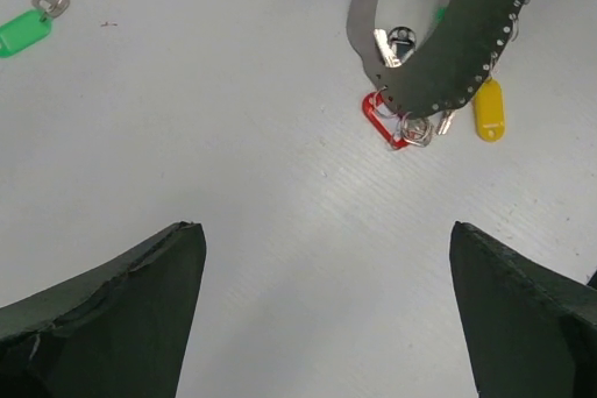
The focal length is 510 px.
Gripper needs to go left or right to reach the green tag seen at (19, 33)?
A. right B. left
B. left
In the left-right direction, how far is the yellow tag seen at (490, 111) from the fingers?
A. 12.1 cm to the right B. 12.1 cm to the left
A. 12.1 cm to the right
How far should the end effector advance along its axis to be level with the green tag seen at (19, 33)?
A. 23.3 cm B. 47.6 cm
A. 23.3 cm
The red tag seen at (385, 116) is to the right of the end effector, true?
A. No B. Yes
B. Yes
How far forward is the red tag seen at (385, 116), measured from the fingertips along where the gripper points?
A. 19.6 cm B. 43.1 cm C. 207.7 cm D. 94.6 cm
A. 19.6 cm
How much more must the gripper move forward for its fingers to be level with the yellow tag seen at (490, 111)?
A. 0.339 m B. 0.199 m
B. 0.199 m
